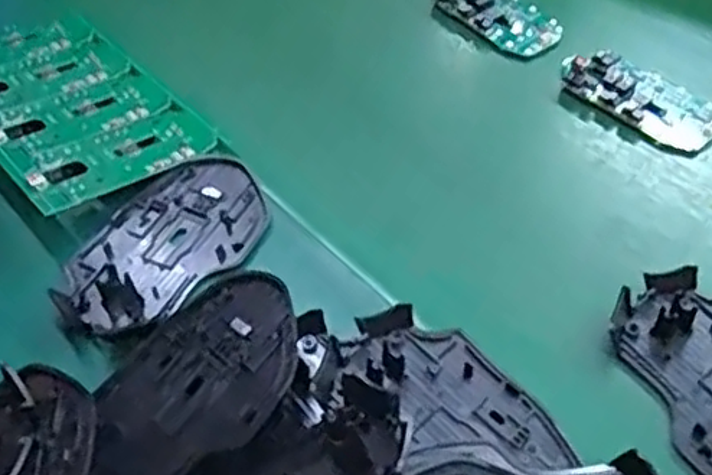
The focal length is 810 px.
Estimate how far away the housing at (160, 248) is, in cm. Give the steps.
Endpoints: (60, 317), (255, 180)
Physical span ≈ 11.6 cm
Apparent span = √((255 − 60)² + (317 − 180)²) = 238 px
Distance from the camera = focal length × physical span ÷ apparent span = 810 × 11.6 ÷ 238 = 39.5 cm
